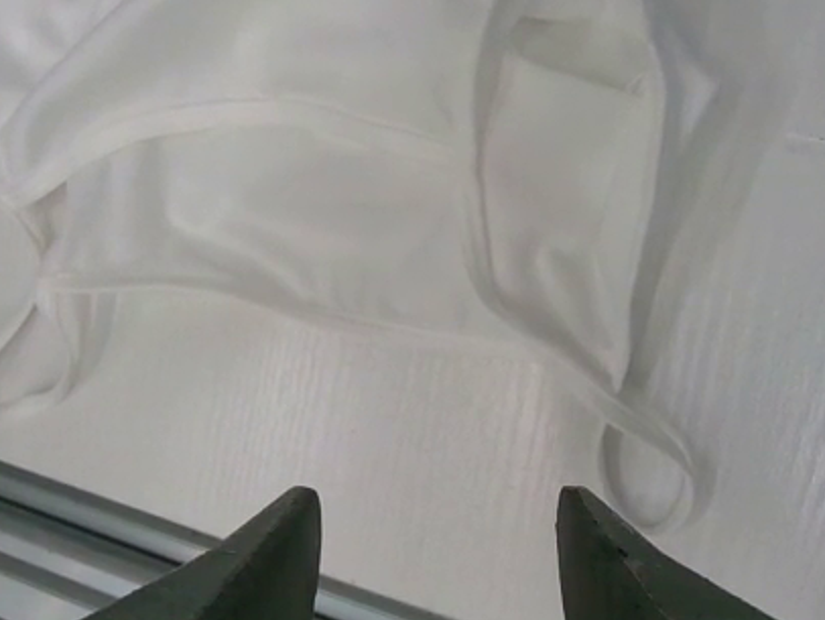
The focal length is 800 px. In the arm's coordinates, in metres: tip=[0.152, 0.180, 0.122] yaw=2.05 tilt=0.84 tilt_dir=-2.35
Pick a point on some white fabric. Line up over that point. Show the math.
White fabric: at (372, 112)
Going straight down, the gripper lands at: (556, 428)
Offset right in the picture ≈ -0.056 m
Offset up in the picture ≈ 0.099 m
Picture right, in the arm's axes = (cos(yaw), sin(yaw)) = (cos(2.05), sin(2.05)) = (-0.461, 0.887)
Picture up, in the arm's axes = (-sin(yaw), cos(yaw)) = (-0.887, -0.461)
Move = offset right × picture right + offset up × picture up = -0.056 × (-0.461, 0.887) + 0.099 × (-0.887, -0.461) = (-0.062, -0.095) m
New position = tip + move = (0.152, 0.180) + (-0.062, -0.095) = (0.090, 0.085) m
Distance to move = √((-0.062)² + (-0.095)²) = 0.113 m
Already lined up (within 0.02 m)? 0.113 ≥ 0.02, so no
